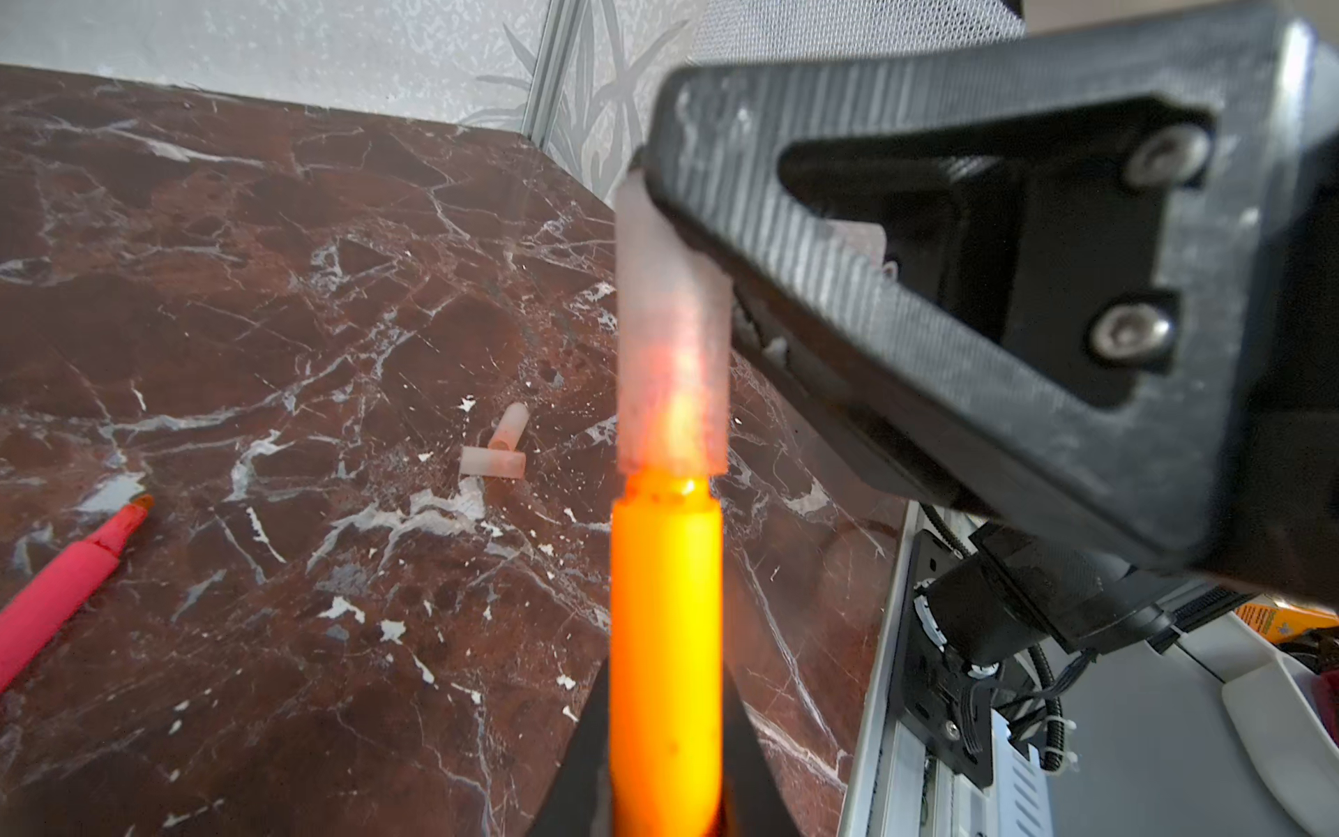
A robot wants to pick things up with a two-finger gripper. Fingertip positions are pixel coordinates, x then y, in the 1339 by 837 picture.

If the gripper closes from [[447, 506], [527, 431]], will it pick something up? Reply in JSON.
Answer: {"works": false, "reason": "slips"}

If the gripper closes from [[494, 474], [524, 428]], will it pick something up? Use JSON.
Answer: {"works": false, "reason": "too_narrow"}

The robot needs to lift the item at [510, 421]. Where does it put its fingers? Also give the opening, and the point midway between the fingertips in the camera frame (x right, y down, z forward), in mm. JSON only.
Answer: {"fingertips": [[464, 435], [540, 453]], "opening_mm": 47, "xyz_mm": [-105, 17, 301]}

